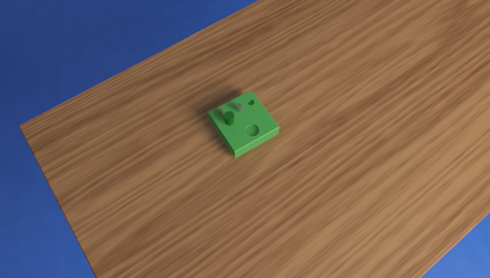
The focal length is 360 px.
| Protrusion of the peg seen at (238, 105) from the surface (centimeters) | 1 centimeter |
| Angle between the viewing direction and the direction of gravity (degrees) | 27 deg |
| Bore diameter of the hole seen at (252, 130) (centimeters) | 2 centimeters |
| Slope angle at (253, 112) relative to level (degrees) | 0 deg |
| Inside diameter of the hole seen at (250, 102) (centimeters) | 1 centimeter |
